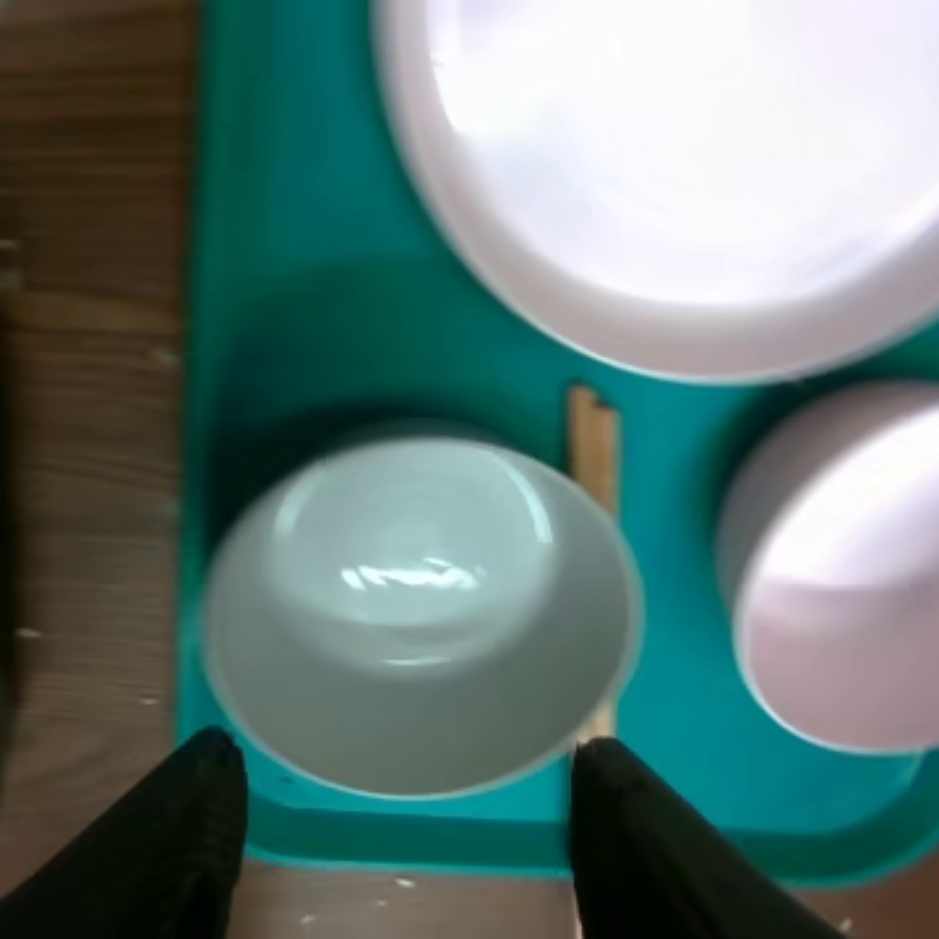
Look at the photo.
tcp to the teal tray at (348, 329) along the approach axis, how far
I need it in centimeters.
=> 16.4
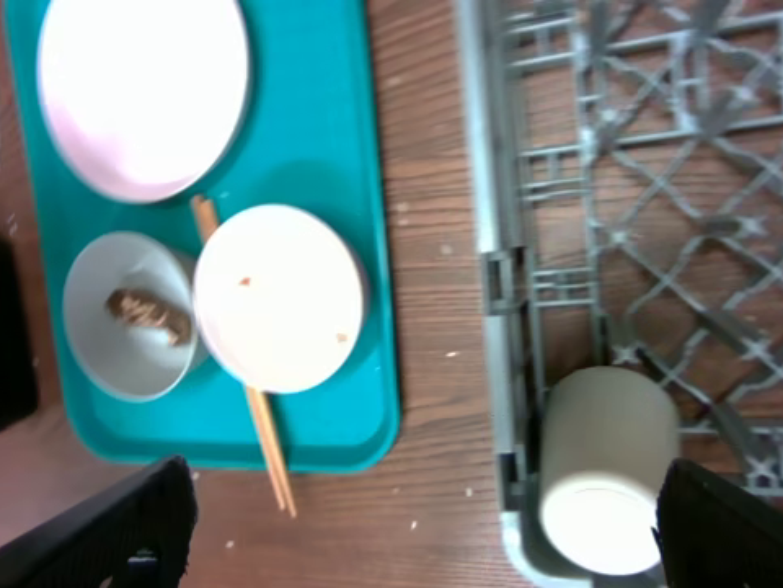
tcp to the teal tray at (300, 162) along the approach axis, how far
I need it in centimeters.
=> 30.3
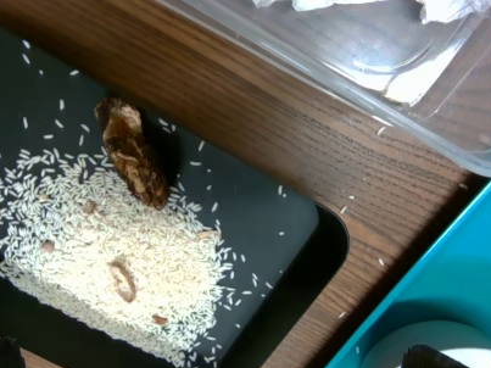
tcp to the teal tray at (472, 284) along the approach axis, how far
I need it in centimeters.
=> 14.7
